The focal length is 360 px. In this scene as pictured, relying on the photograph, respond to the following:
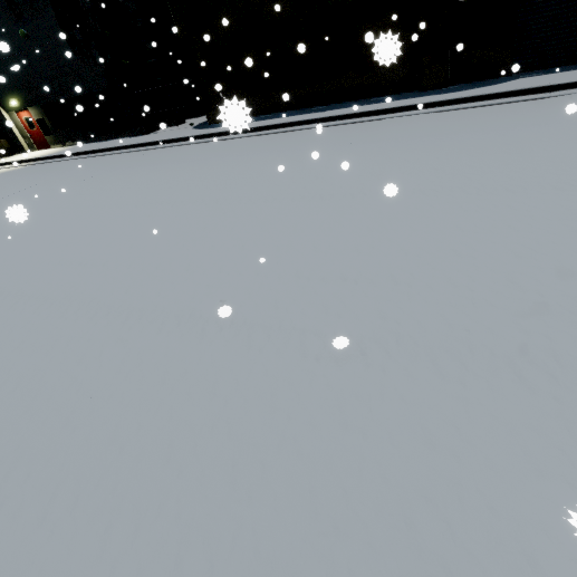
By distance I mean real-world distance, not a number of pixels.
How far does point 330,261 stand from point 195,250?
2.54 m

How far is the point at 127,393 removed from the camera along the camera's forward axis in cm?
369

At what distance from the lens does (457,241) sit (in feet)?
14.7

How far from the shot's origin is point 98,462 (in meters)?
3.09

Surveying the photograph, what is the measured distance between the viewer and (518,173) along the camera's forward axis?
5.73 meters

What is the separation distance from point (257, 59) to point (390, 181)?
11.9 meters

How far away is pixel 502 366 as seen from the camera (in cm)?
281

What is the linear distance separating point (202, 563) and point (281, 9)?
666 inches

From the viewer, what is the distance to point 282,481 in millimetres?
2537

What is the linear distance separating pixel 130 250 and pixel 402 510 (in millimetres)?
6267

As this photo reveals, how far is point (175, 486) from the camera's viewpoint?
8.96 feet

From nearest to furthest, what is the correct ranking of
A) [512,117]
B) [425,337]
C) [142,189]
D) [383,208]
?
[425,337] → [383,208] → [512,117] → [142,189]

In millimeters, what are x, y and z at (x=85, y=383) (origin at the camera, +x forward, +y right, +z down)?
(3974, -2121, 992)

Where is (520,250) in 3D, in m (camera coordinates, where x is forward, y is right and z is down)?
(3.98, 2.74, -0.45)

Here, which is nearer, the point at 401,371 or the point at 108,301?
the point at 401,371

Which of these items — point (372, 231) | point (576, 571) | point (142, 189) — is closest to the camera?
point (576, 571)

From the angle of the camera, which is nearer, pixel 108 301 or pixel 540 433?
pixel 540 433

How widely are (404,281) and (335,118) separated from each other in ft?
34.0

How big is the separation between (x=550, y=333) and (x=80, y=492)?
4024 mm

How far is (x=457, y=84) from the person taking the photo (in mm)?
12485

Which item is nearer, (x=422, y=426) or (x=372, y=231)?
(x=422, y=426)

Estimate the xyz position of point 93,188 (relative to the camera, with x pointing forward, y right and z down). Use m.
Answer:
(12.29, -6.41, -3.35)

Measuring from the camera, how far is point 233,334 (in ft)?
13.3
